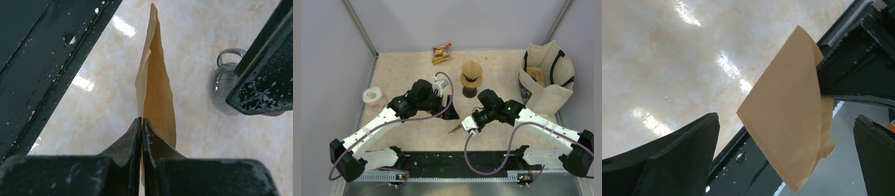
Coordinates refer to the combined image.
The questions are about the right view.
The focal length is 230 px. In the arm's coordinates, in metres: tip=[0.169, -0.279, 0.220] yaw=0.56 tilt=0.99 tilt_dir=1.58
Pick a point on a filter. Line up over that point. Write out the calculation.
Filter: at (784, 120)
Going straight down, the gripper lands at: (689, 96)
Gap right in the image: about 0.033 m
Gap up in the image: about -0.011 m
Image right, in the arm's axes = (cos(yaw), sin(yaw)) = (cos(0.56), sin(0.56)) = (0.847, 0.531)
Image up, in the arm's axes = (-sin(yaw), cos(yaw)) = (-0.531, 0.847)
Move = gap right * image right + gap up * image up = 0.033 * (0.847, 0.531) + (-0.011) * (-0.531, 0.847) = (0.034, 0.008) m
Target = tip + move = (0.169, -0.279) + (0.034, 0.008) = (0.203, -0.271) m
Length of the move = sqrt(0.034^2 + 0.008^2) = 0.035 m
Already lined up (within 0.02 m)? 0.035 >= 0.02, so no
